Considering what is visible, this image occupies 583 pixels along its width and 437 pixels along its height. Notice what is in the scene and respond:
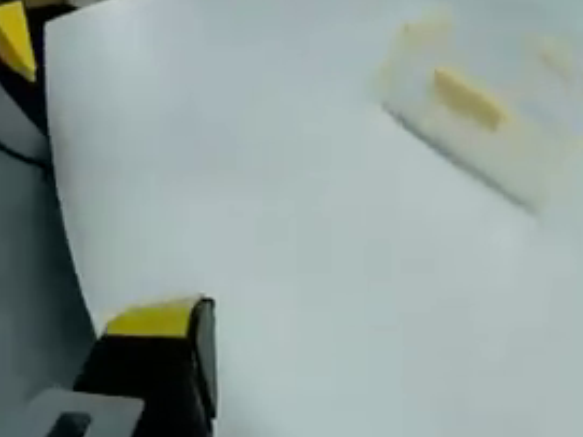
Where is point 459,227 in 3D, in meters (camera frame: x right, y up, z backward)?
(0.112, -0.008, -0.294)

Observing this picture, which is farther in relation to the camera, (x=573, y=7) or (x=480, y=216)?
(x=573, y=7)

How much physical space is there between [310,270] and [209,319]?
0.520 feet

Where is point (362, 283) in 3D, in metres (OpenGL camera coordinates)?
(0.041, -0.039, -0.275)

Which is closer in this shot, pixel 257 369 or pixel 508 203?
pixel 257 369

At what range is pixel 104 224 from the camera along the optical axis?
12.59 inches

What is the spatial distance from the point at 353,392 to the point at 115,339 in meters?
0.164

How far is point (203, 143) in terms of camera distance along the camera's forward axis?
36.8 centimetres

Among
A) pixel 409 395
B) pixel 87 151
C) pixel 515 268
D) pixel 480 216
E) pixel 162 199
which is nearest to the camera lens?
pixel 409 395

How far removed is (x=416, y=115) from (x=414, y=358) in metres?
0.202

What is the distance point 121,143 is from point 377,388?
27.9cm

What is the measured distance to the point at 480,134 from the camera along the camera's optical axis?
11.55 inches

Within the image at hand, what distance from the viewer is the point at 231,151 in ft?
1.181

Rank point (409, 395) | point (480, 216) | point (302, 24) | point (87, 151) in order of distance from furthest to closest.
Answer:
point (302, 24), point (87, 151), point (480, 216), point (409, 395)

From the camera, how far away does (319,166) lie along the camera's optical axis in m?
0.342

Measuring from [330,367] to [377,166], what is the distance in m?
0.161

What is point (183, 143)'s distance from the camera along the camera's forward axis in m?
0.371

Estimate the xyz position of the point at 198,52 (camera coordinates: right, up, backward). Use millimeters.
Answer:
(-107, 167, -463)

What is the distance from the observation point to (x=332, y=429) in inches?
8.70

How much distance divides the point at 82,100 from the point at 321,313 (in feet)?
1.053

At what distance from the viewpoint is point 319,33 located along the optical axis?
47.8cm

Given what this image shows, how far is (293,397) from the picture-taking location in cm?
23.4

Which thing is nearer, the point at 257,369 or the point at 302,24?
the point at 257,369
